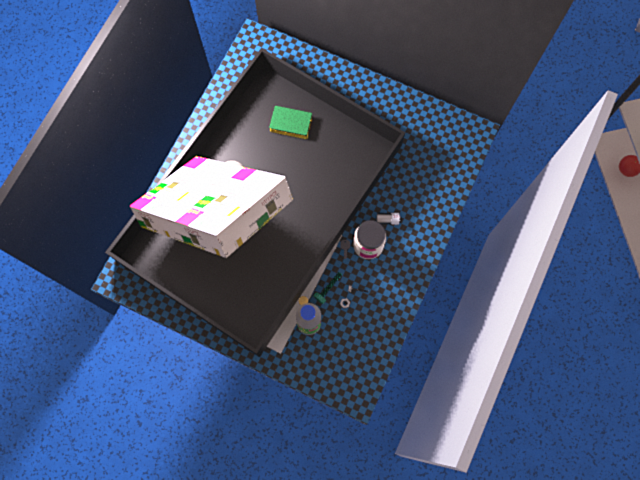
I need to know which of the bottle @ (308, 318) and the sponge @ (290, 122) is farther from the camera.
The sponge.
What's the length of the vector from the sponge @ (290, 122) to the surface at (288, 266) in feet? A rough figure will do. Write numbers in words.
One foot.
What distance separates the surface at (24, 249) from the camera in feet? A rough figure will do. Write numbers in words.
Five feet.
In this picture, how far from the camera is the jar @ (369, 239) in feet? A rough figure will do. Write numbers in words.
Five feet.
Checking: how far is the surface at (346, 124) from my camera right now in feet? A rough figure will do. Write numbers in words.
Six feet.
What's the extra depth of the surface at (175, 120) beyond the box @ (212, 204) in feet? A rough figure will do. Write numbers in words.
Two feet.
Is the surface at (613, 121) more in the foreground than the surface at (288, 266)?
No.
